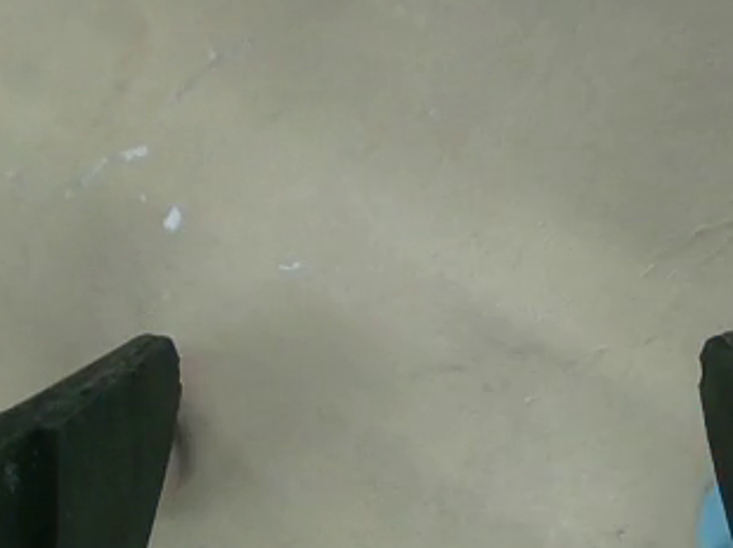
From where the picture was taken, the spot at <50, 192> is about 0.280 m away.
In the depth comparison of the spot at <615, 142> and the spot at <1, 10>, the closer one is the spot at <615, 142>.
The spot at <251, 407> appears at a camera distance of 0.274 m.
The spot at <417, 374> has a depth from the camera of 0.258 m.
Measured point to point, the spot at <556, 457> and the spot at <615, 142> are 0.086 m apart.
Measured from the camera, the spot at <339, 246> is 0.259 m away.
